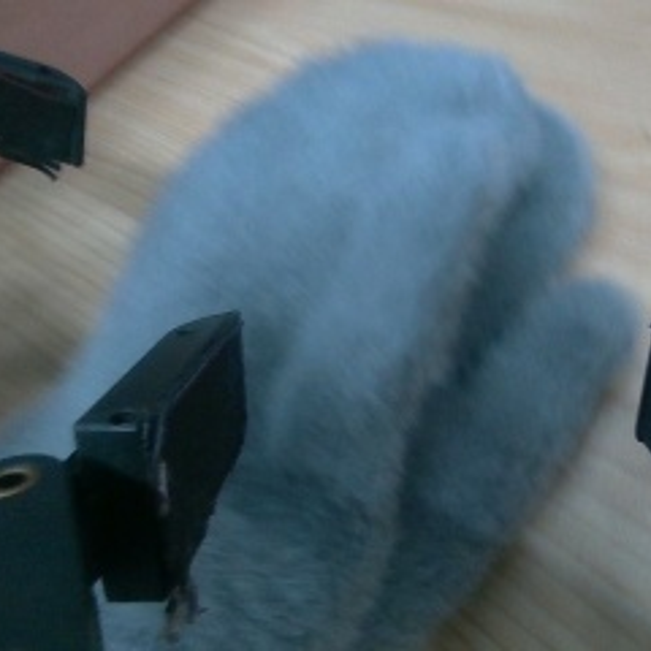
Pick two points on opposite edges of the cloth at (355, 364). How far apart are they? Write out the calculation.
Actual size ≈ 11.5 cm
Edges: (150, 220), (540, 494)
Size in pixels = √((540 - 150)² + (494 - 220)²) = 477 px
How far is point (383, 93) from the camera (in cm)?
15.0
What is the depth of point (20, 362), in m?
0.203
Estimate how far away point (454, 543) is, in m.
0.129
